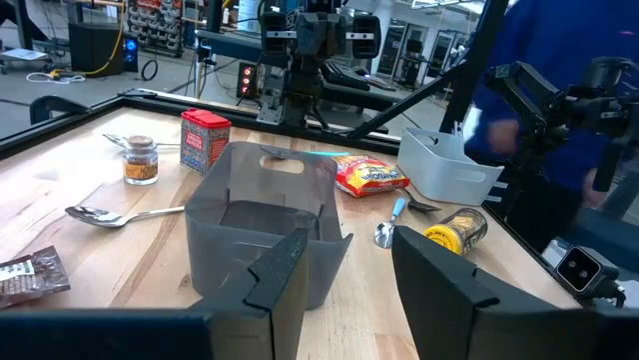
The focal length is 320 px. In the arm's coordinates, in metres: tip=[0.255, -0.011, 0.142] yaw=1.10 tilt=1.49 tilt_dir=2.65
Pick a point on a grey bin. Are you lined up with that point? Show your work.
Grey bin: pixel (252, 203)
Where the gripper would land if lowered straight down: below the image
Offset right in the image ≈ -0.073 m
Offset up in the image ≈ 0.289 m
Image right, in the arm's axes = (cos(yaw), sin(yaw)) = (cos(1.10), sin(1.10)) = (0.454, 0.891)
Image up, in the arm's axes = (-sin(yaw), cos(yaw)) = (-0.891, 0.454)
Move = offset right × image right + offset up × image up = -0.073 × (0.454, 0.891) + 0.289 × (-0.891, 0.454) = (-0.291, 0.066) m
New position = tip + move = (0.255, -0.011) + (-0.291, 0.066) = (-0.036, 0.055) m
Length of the move = √((-0.291)² + 0.066²) = 0.298 m
Lined up (within 0.02 m)? 0.298 ≥ 0.02, so no
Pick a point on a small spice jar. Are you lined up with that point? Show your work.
Small spice jar: pixel (141, 146)
Where the gripper would land if lowered straight down: below the image
Offset right in the image ≈ -0.221 m
Offset up in the image ≈ 0.295 m
Image right, in the arm's axes = (cos(yaw), sin(yaw)) = (cos(1.10), sin(1.10)) = (0.454, 0.891)
Image up, in the arm's axes = (-sin(yaw), cos(yaw)) = (-0.891, 0.454)
Move = offset right × image right + offset up × image up = -0.221 × (0.454, 0.891) + 0.295 × (-0.891, 0.454) = (-0.363, -0.063) m
New position = tip + move = (0.255, -0.011) + (-0.363, -0.063) = (-0.108, -0.074) m
Length of the move = √((-0.363)² + (-0.063)²) = 0.368 m
Lined up (within 0.02 m)? 0.368 ≥ 0.02, so no
